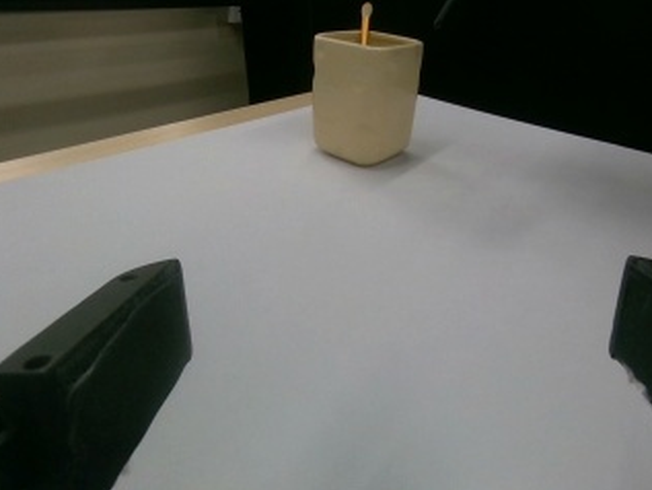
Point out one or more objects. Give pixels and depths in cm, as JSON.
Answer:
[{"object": "cup", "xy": [367, 95], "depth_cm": 39.0}]

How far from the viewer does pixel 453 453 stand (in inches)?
7.27

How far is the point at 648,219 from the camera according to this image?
1.216 feet

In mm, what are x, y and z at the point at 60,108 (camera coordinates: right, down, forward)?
(-793, -411, 1381)

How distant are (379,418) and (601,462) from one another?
0.316 feet

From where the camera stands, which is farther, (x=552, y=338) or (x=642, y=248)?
(x=642, y=248)

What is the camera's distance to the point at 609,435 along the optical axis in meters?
0.19

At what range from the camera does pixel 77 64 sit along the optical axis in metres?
1.37

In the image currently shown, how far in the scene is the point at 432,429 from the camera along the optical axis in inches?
7.66

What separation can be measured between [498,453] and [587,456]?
3.9cm

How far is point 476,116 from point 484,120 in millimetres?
15

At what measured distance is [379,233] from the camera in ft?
1.09

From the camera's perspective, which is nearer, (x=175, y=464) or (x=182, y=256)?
(x=175, y=464)

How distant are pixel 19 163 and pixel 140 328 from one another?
480 mm

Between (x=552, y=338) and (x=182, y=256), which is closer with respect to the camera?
(x=552, y=338)

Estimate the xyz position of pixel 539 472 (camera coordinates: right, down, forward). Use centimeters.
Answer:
(8.9, 9.4, 17.8)

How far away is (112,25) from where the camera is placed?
1401 mm

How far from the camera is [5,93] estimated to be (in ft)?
4.14
